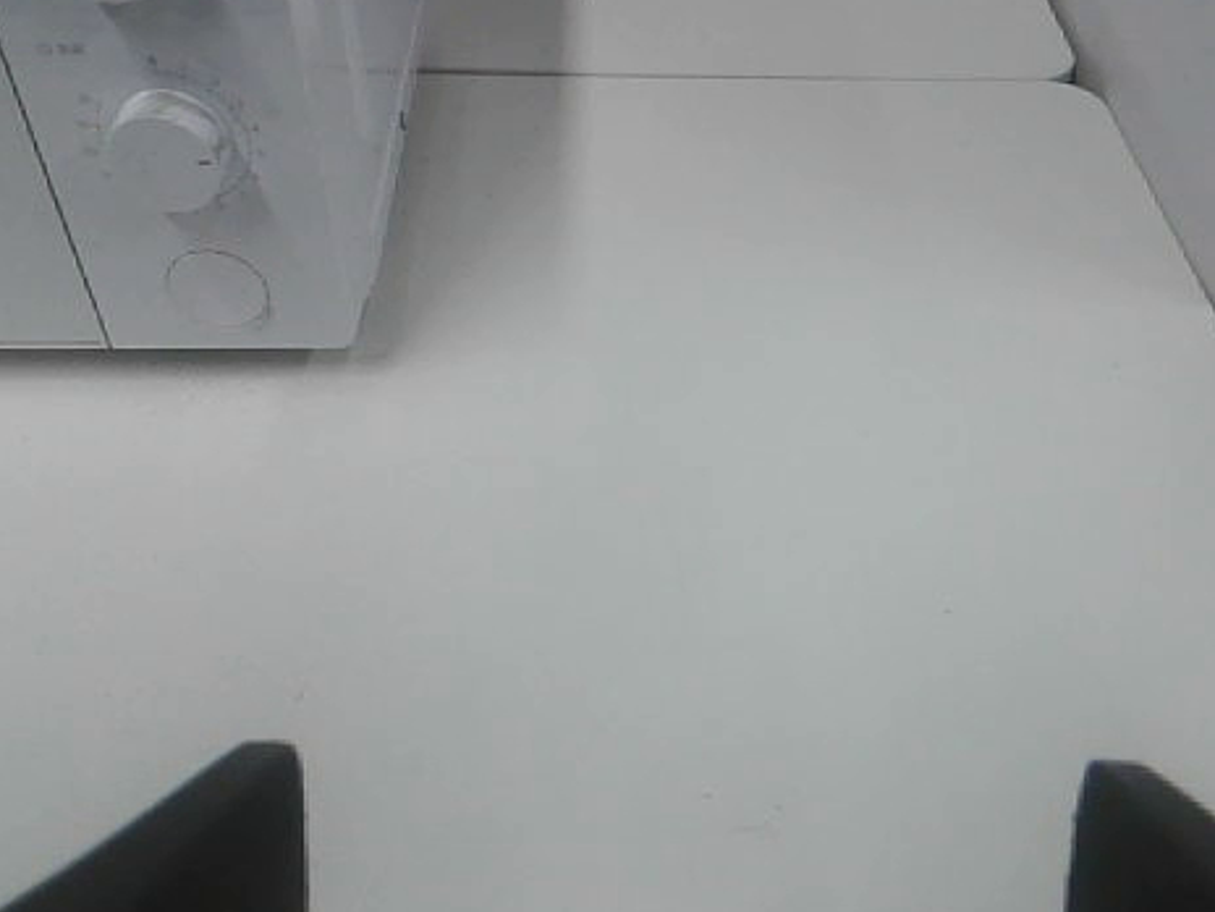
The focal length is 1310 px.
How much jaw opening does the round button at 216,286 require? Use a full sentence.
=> Edge to edge, the round button at 216,286 spans 3.5 centimeters.
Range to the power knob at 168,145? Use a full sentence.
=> The camera sees the power knob at 168,145 at a depth of 41.9 centimeters.
